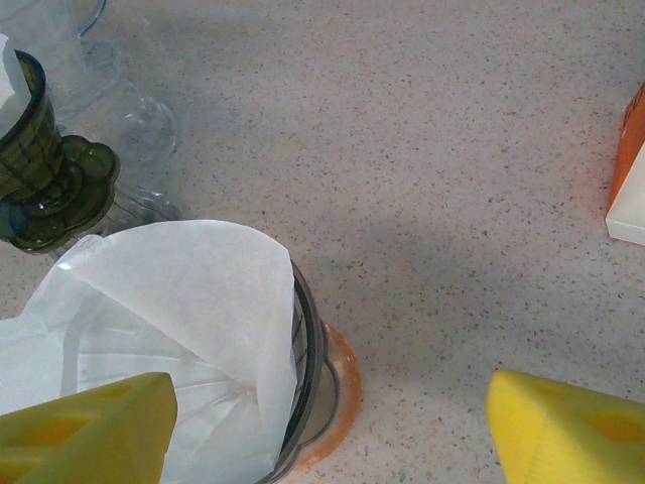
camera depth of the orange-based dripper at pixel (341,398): 0.274 metres.
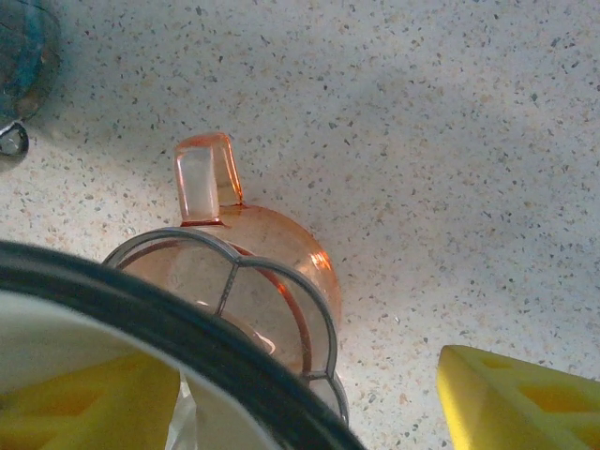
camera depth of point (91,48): 0.202 metres.
